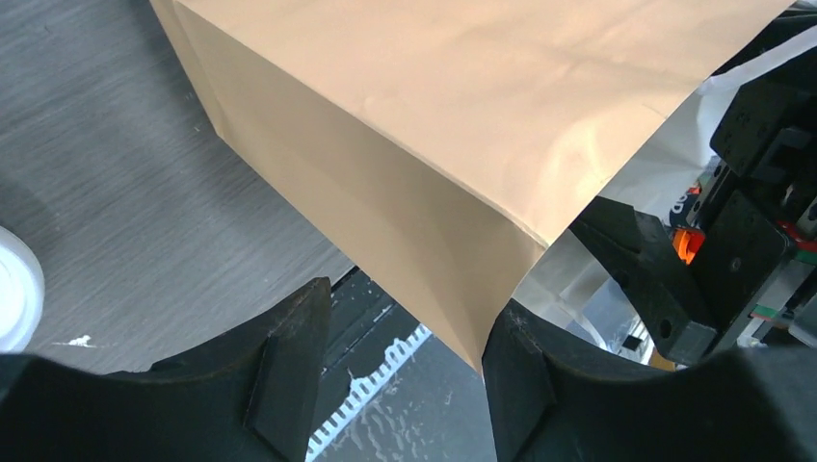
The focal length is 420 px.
Straight-line range from the fingertips to the white lid: 222 millimeters.
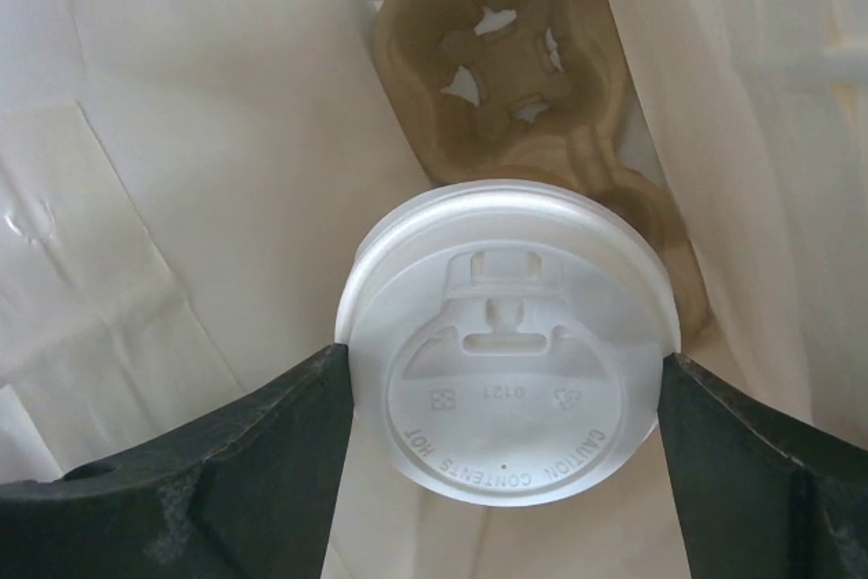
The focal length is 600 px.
Straight-line range from the fingertips to the white lid: 17 millimeters.
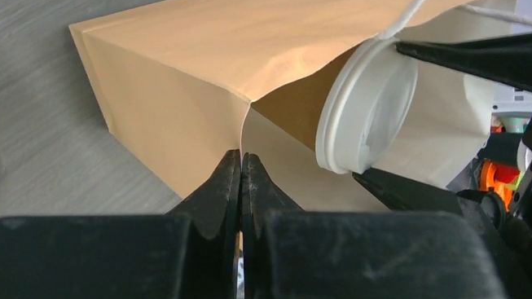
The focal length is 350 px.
Straight-line range from the fingertips to the paper bag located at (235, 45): 57 millimeters.
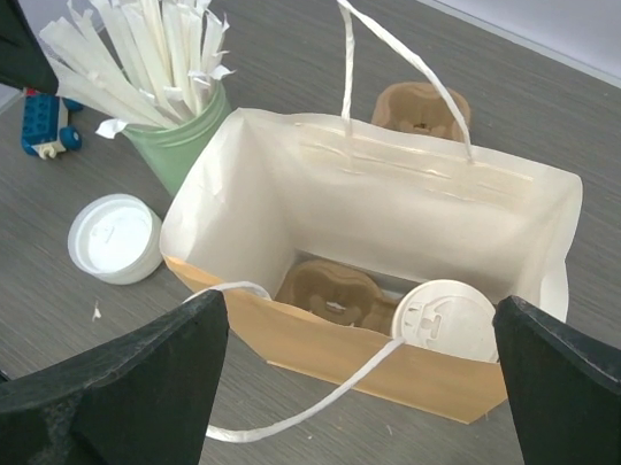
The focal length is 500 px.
Straight-line range from the fingertips to the paper bag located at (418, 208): 223 millimeters.
